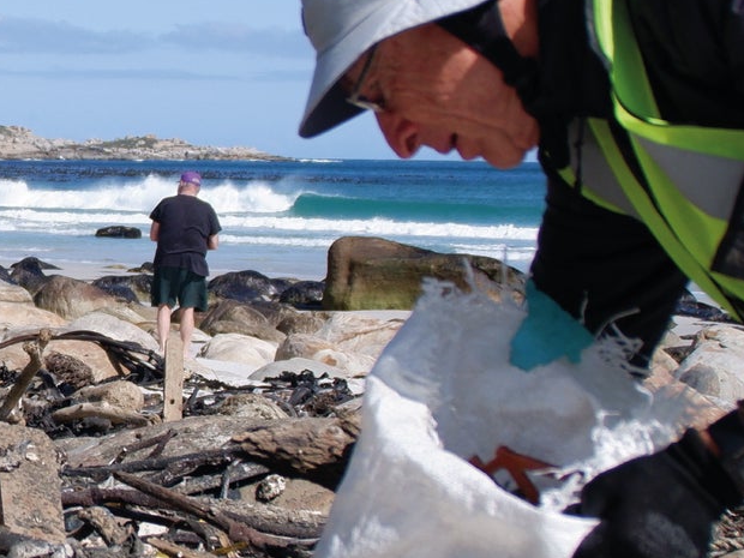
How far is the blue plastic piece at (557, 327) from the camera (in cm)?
197.2
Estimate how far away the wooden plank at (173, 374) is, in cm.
488.3
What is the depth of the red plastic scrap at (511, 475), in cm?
189.7
